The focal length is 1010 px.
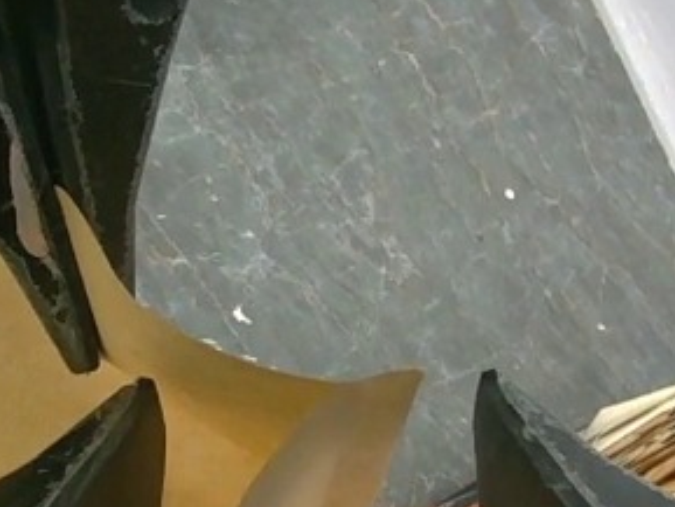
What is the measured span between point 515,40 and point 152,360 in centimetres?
56.5

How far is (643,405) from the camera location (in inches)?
16.81

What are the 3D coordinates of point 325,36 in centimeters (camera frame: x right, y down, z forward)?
(-0.7, -12.9, 60.7)

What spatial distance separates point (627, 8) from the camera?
735mm

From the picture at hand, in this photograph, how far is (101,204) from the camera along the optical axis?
0.436 feet

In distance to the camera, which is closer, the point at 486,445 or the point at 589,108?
the point at 486,445

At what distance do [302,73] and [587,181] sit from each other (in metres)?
0.204

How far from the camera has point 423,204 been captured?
588 mm

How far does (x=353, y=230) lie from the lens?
559 millimetres

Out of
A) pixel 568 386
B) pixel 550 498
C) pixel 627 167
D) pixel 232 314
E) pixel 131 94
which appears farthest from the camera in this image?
pixel 627 167

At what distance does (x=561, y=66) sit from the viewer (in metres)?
0.691

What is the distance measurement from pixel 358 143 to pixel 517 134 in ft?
0.391

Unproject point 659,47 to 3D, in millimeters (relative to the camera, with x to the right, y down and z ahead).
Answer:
(229, -146, 724)

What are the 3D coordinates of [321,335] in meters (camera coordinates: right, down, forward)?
(-0.009, 0.043, 0.522)

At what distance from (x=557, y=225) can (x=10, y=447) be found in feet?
1.640

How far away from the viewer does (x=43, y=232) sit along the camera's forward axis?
0.132 metres

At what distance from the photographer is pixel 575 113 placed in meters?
0.676

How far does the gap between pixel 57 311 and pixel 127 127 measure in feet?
0.121

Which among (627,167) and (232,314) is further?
(627,167)

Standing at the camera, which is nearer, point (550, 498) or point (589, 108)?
point (550, 498)

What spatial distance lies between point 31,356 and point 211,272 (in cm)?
34.0

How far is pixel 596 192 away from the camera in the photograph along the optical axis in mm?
655

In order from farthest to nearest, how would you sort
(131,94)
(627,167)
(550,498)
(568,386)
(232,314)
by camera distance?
(627,167) → (568,386) → (232,314) → (131,94) → (550,498)
